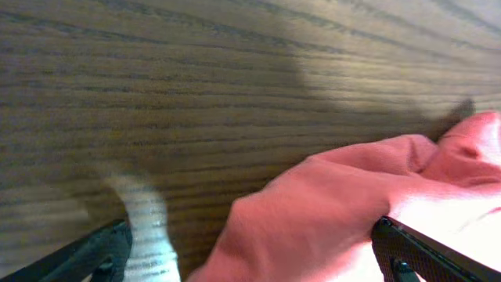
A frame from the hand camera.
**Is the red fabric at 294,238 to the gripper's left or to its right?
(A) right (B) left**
A

